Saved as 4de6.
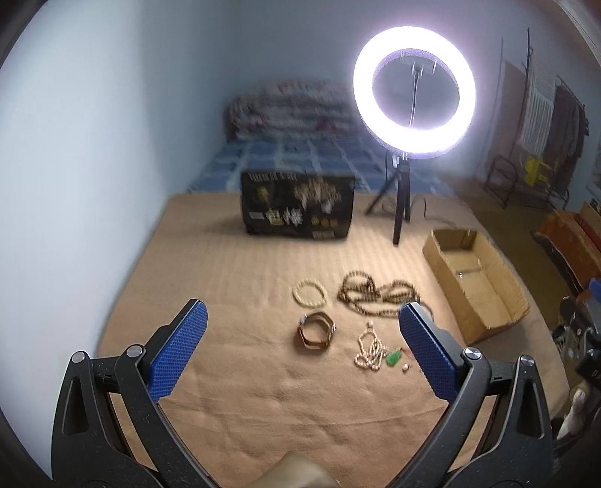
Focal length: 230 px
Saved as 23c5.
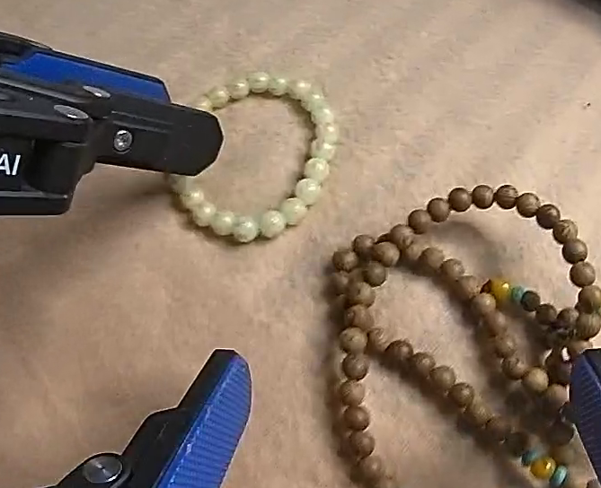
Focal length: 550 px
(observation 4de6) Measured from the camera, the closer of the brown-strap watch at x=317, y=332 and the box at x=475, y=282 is the brown-strap watch.
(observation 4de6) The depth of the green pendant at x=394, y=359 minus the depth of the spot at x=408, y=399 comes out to 2.1 inches.
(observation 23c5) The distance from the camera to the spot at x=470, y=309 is 5.6 inches.
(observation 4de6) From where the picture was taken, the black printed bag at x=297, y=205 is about 18.7 inches away.
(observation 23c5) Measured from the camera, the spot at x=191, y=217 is 6.6 inches away.
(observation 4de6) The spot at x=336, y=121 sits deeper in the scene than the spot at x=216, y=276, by 26.8 inches.
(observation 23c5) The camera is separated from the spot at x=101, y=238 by 6.7 inches.
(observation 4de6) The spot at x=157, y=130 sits 18.9 inches from the camera.
